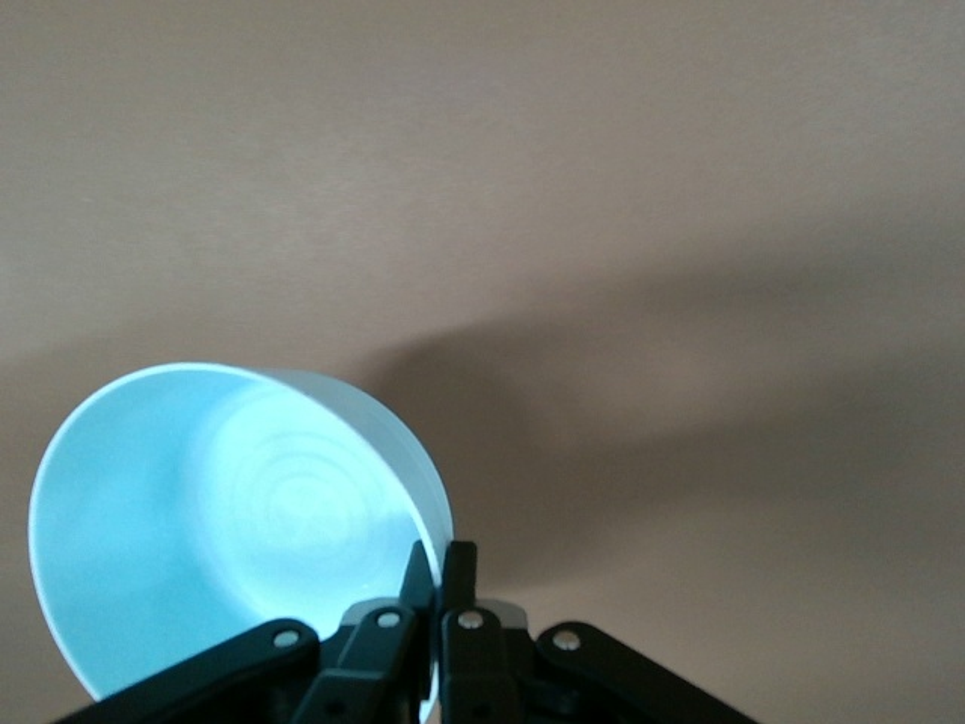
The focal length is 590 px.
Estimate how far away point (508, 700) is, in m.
0.087
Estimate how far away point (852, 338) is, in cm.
22.6
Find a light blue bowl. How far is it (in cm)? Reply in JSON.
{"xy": [213, 501], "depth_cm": 18.7}
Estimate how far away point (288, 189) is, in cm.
24.3
